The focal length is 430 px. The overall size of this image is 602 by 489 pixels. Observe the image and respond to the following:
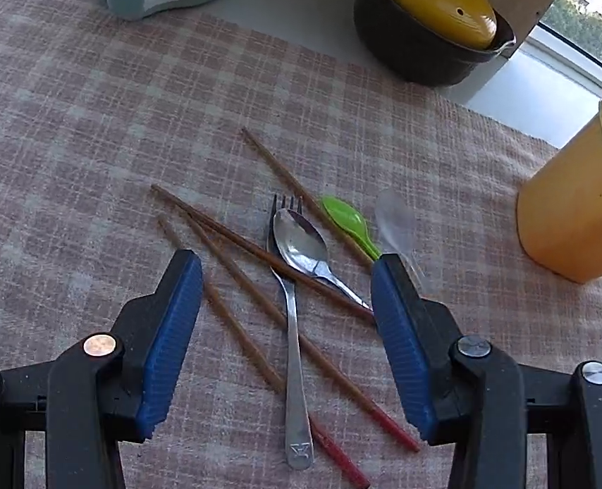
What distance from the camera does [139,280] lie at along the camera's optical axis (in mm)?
252

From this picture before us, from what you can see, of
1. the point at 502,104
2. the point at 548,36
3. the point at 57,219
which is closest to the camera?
the point at 57,219

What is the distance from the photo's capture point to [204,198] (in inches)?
11.32

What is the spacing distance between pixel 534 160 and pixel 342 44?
0.25 meters

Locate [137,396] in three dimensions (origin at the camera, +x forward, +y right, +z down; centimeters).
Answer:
(7.5, -3.0, 3.0)

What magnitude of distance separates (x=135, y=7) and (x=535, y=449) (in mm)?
484

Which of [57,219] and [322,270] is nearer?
[57,219]

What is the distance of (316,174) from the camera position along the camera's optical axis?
327mm

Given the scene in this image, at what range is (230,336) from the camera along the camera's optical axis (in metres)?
0.26

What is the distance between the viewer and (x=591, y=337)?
0.37 m

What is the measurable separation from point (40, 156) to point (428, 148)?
32.4 centimetres

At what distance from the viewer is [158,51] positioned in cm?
31.9

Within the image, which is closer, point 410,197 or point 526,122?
point 410,197

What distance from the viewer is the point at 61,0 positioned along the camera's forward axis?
0.991 feet

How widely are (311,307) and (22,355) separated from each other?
0.598 ft

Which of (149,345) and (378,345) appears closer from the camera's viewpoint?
(149,345)

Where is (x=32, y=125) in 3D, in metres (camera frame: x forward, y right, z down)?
(0.258, -0.190, -0.076)

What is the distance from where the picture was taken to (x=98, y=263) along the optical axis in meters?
0.25

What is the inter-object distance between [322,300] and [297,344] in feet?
0.12

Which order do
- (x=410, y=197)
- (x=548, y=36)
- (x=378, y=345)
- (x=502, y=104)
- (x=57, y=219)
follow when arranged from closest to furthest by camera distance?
1. (x=57, y=219)
2. (x=378, y=345)
3. (x=410, y=197)
4. (x=502, y=104)
5. (x=548, y=36)

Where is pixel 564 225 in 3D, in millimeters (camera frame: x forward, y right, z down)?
(326, 225, -5)

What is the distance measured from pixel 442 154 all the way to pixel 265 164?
17.4cm

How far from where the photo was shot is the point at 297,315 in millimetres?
276
